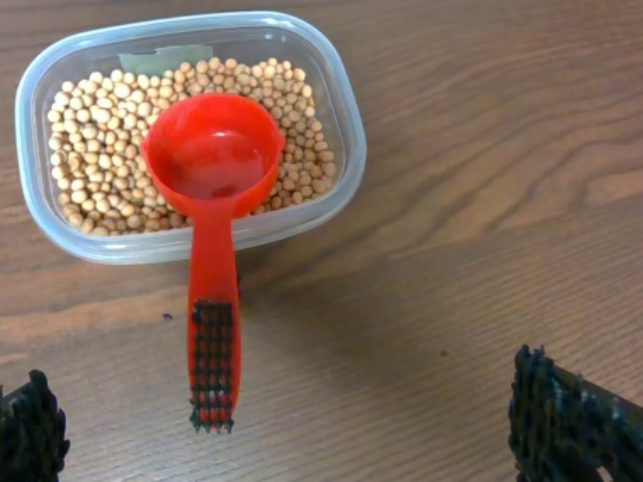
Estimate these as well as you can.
Determine whether the gripper is lined up with the scoop at (213, 146) to a tolerance of 2.4 centimetres.
a: No
b: Yes
a
How far is it from the fingertips to the bowl at (251, 37)?
a: 30.4 centimetres
b: 20.5 centimetres
b
